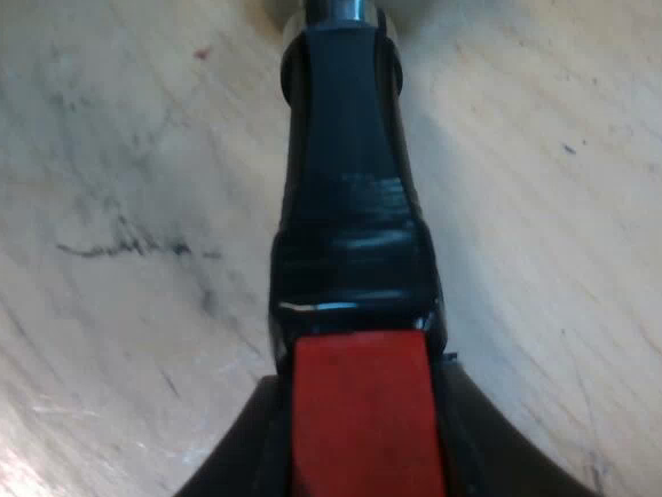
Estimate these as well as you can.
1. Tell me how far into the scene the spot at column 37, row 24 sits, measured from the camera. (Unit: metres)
0.203 metres from the camera.
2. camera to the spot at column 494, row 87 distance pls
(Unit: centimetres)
About 19.7 centimetres from the camera.
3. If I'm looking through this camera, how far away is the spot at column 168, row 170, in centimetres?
It's 18.5 centimetres away.
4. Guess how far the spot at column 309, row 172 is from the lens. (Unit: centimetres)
Roughly 11.6 centimetres from the viewpoint.
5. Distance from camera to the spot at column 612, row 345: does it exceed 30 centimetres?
no
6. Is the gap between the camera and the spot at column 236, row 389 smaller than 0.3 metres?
yes
